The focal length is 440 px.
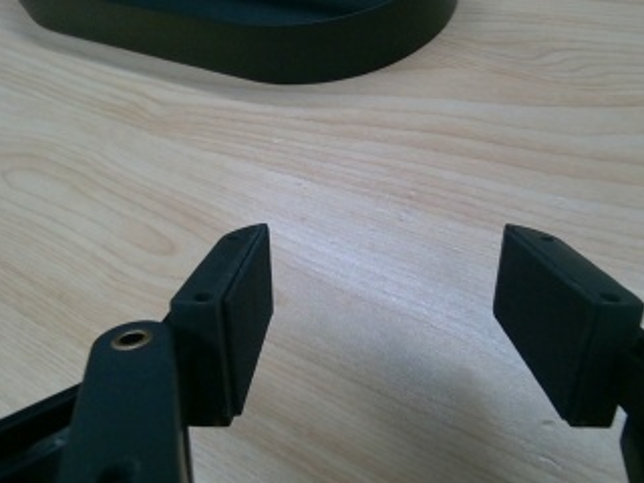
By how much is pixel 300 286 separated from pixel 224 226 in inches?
1.62

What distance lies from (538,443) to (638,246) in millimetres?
73

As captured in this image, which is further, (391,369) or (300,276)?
(300,276)

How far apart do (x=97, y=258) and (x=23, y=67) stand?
15.9cm

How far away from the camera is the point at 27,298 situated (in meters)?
0.16

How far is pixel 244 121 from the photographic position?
199 mm

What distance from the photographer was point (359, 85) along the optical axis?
0.20 metres

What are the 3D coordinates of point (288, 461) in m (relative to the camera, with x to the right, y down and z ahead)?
(-0.009, 0.060, 0.119)

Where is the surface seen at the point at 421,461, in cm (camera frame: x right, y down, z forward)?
(2.6, 5.8, 11.3)

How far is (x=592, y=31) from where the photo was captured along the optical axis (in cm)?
19.7

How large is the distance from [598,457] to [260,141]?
16.1 centimetres

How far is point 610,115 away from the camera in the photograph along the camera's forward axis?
0.17 metres

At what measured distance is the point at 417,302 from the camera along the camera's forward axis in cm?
13.7

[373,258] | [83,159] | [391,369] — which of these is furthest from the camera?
[83,159]

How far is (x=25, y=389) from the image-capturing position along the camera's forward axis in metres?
0.14

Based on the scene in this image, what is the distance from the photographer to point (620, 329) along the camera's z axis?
67mm

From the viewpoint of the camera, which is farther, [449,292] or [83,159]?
[83,159]

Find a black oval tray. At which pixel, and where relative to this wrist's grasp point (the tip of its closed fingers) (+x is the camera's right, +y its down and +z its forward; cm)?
(256,41), offset (-4.4, -9.4, 8.1)
